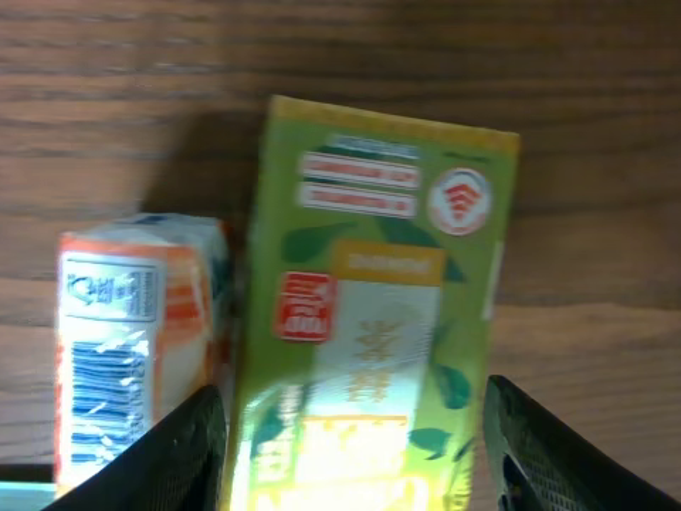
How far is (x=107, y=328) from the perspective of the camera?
0.087 meters

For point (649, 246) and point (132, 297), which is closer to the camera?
point (132, 297)

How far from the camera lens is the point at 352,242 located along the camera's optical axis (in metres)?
0.097

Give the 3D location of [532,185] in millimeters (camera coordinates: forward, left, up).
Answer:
(141, -59, 22)

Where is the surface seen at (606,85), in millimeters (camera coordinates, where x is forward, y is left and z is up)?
(138, -81, 52)

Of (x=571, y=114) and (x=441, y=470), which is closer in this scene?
(x=441, y=470)

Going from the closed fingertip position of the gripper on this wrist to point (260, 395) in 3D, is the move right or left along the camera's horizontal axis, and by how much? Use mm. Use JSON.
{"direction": "left", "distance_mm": 18}

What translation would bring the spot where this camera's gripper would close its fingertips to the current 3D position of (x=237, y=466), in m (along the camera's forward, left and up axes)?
(0.008, 0.024, -0.013)

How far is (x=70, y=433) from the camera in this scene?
91 mm

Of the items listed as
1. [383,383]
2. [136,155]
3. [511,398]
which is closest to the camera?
[511,398]

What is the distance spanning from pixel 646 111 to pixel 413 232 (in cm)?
9.8

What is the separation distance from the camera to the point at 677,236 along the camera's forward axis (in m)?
0.148

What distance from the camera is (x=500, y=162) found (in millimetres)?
100

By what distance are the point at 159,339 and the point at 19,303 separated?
72 millimetres

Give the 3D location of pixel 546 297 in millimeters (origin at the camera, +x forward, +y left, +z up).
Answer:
(147, -67, -13)

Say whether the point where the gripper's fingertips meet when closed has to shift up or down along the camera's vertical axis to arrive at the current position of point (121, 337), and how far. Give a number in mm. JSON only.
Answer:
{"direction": "up", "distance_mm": 19}

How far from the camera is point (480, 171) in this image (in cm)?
9.9

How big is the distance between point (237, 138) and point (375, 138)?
0.052m

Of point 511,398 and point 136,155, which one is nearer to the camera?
point 511,398

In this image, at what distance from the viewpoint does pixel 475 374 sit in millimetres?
110

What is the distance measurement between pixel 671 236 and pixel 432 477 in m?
0.111

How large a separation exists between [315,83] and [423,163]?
5.1 cm

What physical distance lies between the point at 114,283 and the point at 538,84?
4.98 inches

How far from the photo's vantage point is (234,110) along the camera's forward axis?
129 mm

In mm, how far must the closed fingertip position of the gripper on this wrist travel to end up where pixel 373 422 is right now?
14

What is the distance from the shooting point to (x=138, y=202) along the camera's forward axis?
13.0 centimetres

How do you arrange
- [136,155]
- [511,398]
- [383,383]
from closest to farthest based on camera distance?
[511,398] < [383,383] < [136,155]
